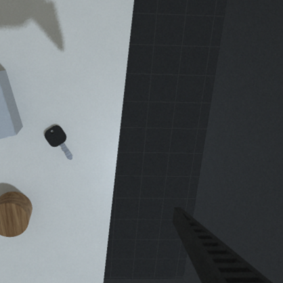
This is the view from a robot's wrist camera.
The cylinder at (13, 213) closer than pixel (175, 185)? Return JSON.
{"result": true}

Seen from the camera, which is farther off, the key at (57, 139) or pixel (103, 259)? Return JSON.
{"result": "pixel (103, 259)"}

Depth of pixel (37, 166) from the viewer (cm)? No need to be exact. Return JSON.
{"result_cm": 31}

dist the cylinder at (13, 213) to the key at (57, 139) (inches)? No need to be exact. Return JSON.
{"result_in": 4}

